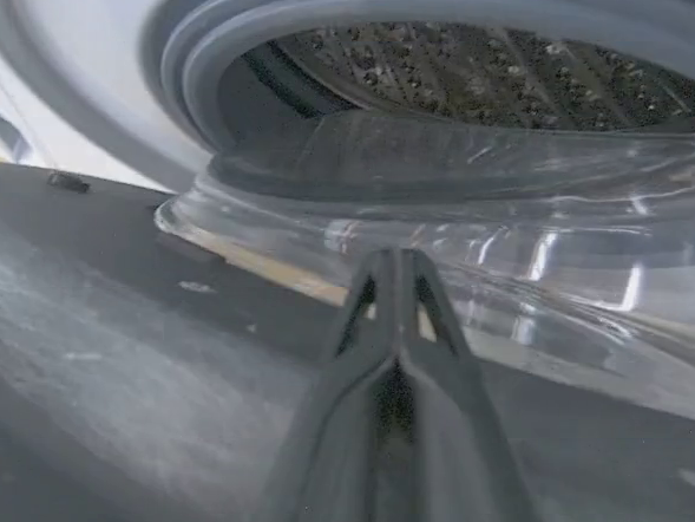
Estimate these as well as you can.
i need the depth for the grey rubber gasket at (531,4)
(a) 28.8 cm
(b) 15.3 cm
(b)
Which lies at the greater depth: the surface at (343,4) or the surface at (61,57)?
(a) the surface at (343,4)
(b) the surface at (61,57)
(b)
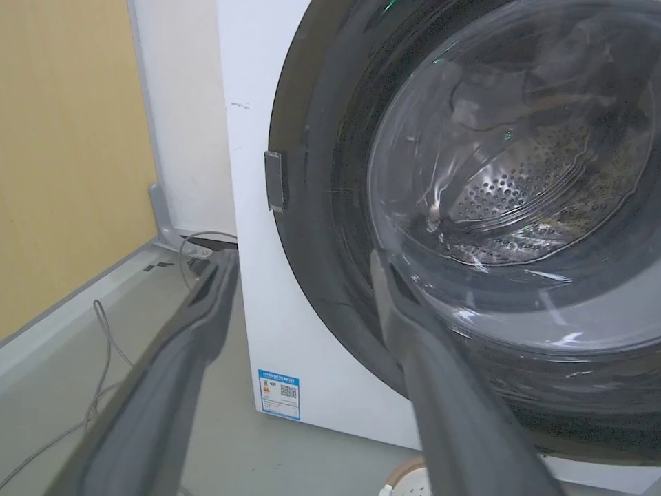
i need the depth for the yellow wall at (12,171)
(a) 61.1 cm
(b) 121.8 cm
(a)
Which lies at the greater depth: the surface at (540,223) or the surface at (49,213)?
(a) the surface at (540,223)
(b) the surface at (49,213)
(b)
